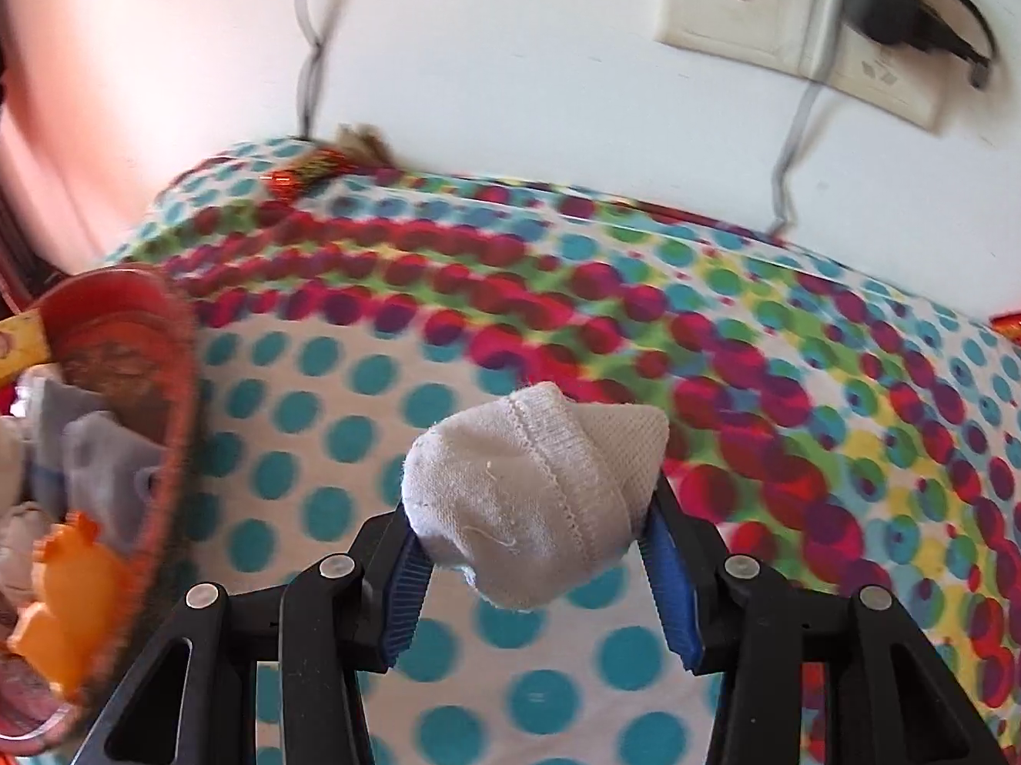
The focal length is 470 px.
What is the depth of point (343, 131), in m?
0.321
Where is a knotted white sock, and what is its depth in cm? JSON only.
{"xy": [530, 491], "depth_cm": 9.2}
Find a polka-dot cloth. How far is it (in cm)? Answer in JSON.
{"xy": [855, 432], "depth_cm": 18.8}
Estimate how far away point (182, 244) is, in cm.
27.9
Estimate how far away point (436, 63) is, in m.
0.268
